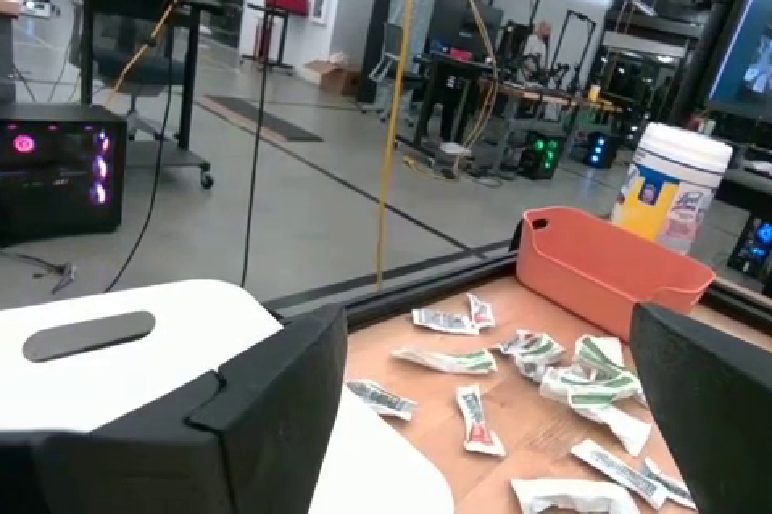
How big is the sideways gap from the hand to the small white packet at (585,450), and which way? right 0.089 m
please estimate depth for the small white packet at (585,450) about 0.350 m
